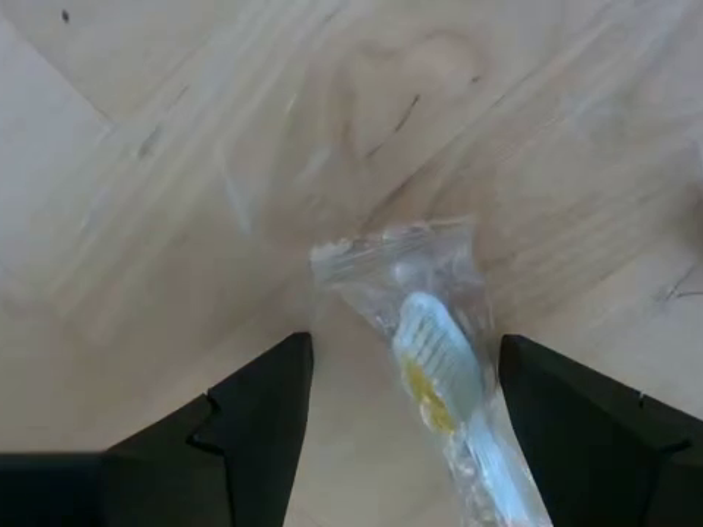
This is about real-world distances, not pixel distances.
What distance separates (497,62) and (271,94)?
4.0 cm

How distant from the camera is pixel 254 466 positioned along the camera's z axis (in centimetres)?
6.9

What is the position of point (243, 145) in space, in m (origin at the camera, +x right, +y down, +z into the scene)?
(-0.020, -0.022, 0.087)

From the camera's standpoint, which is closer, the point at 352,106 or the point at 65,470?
the point at 65,470

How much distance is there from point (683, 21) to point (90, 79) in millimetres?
102

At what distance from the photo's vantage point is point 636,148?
86 mm

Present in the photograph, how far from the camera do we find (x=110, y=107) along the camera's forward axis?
0.085 meters

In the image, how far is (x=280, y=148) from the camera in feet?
0.287

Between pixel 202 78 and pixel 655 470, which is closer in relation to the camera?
pixel 655 470

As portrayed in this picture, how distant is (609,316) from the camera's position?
99 mm

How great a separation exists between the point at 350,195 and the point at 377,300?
23 mm

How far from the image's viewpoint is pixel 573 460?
0.246ft

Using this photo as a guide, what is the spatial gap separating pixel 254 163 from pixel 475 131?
4.1cm

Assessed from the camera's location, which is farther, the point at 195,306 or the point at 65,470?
the point at 195,306

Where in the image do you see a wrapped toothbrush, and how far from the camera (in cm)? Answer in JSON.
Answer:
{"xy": [431, 366], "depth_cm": 10.2}

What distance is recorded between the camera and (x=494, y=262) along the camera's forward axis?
95mm

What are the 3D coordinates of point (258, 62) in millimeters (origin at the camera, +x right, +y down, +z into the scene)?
(-16, -35, 82)

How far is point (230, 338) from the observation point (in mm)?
103
